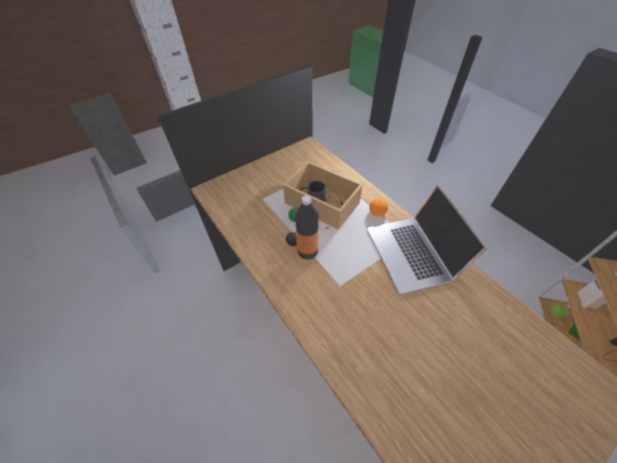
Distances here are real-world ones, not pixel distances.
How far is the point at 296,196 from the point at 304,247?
0.286 meters

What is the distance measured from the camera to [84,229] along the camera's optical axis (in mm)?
2426

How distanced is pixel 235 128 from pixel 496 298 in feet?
4.398

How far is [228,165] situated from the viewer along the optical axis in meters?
1.608

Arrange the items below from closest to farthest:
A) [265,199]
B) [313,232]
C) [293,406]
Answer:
[313,232]
[265,199]
[293,406]

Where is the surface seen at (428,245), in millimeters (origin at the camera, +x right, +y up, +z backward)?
(506, -59, -1300)

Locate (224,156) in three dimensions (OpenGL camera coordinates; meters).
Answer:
(-0.426, 0.377, -1.556)

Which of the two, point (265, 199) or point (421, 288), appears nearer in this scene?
point (421, 288)

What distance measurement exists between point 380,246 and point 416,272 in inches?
7.08

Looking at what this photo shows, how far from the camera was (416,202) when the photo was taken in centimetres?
256.7

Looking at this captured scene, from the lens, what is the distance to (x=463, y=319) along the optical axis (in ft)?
3.633

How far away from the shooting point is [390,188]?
2.673 m

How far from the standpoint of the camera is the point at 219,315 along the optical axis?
195.7cm

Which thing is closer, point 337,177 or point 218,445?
point 337,177

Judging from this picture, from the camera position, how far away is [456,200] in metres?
2.575

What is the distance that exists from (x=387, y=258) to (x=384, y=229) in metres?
0.154

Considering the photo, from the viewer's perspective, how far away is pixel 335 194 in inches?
59.59
